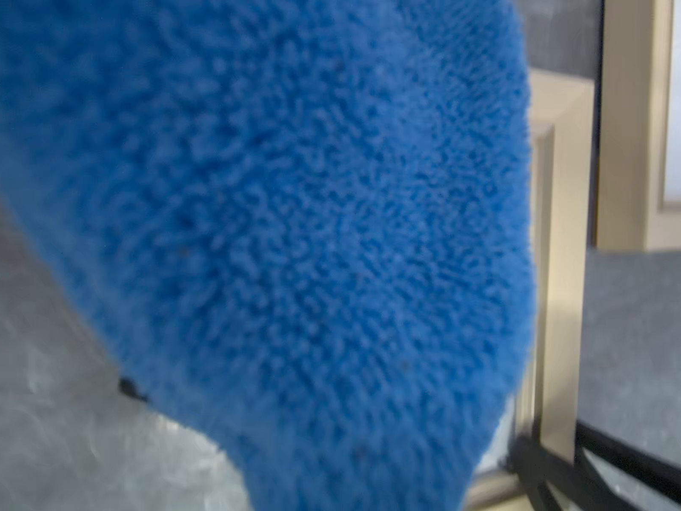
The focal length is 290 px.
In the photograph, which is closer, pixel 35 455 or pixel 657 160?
pixel 35 455

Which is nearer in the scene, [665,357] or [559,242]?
[559,242]

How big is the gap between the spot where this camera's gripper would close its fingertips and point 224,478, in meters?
0.06

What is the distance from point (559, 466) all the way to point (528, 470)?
12 millimetres

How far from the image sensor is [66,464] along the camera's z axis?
0.10 m

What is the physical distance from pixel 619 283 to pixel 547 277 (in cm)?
8.1

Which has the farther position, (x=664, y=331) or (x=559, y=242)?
(x=664, y=331)

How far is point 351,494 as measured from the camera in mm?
46

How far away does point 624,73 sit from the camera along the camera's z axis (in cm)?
13.1

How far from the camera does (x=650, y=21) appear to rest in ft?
0.41

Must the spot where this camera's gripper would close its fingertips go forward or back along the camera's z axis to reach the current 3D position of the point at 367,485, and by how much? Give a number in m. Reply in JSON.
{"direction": "back", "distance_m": 0.049}

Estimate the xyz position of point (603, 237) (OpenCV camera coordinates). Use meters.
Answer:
(0.137, -0.009, 0.145)

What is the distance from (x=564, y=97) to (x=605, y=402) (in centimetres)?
15.9

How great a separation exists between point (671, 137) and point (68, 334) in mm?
265

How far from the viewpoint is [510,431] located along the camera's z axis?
0.388 ft

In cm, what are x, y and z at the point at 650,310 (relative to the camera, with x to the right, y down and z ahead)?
(18.2, 3.0, 16.2)

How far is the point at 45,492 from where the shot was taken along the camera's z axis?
0.10 meters

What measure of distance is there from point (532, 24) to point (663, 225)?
11.0cm

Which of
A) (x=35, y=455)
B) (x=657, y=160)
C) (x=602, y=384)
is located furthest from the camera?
(x=602, y=384)

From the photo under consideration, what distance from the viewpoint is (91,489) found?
105 millimetres

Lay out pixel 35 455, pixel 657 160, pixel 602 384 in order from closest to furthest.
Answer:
1. pixel 35 455
2. pixel 657 160
3. pixel 602 384

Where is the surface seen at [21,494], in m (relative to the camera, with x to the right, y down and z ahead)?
(-0.106, 0.074, 0.099)

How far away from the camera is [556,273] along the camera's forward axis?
0.375ft

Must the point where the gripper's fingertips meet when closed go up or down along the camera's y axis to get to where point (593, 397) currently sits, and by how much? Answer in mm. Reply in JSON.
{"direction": "down", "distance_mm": 26}

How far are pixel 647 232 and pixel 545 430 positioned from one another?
101mm

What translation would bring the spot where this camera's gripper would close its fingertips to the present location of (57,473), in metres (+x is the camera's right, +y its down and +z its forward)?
(-0.100, 0.021, 0.006)

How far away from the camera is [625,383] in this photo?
0.16 meters
